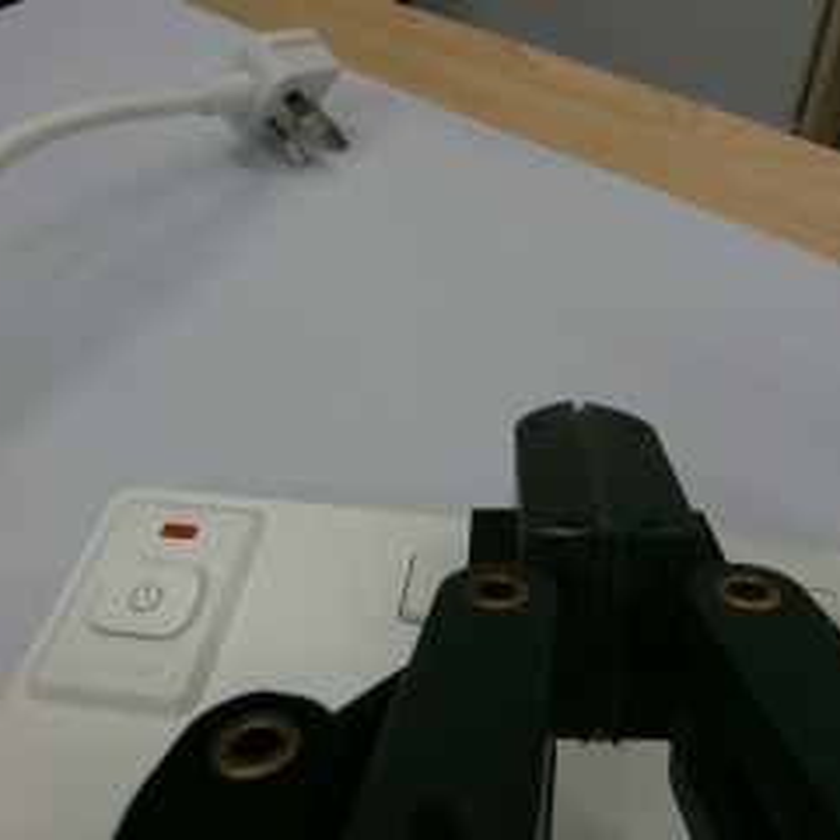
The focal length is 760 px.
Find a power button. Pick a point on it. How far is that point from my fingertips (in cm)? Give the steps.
Where the fingertips would meet: pixel (573, 463), depth ~ 11.2 cm
Power button: pixel (152, 593), depth ~ 13.1 cm
Forward = object depth - fingertip depth = 13.1 - 11.2 = 1.9 cm
Right of the fingertips ~ -7.1 cm
Down from the fingertips ~ 2.4 cm
Total distance = sqrt(forward**2 + right**2 + down**2) = sqrt(1.9**2 + (-7.1)**2 + 2.4**2) = 7.7 cm
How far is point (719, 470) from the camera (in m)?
0.18
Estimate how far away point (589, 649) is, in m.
0.07
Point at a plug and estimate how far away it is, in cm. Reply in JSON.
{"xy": [288, 64], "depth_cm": 24.6}
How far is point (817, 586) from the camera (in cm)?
13.1
